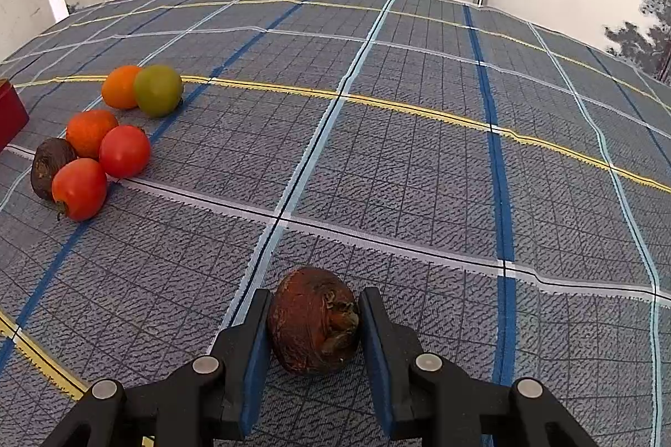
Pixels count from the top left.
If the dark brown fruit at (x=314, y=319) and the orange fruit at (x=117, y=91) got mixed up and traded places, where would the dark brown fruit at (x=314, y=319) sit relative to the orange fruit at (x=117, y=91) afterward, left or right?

left

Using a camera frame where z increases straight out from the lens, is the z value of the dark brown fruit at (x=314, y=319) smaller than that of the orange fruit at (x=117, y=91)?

yes

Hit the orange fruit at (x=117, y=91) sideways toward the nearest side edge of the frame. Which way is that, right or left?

left

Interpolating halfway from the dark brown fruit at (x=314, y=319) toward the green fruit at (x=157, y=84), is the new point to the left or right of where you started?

left

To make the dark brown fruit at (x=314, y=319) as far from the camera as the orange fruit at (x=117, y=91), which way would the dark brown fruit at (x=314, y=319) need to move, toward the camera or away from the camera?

away from the camera

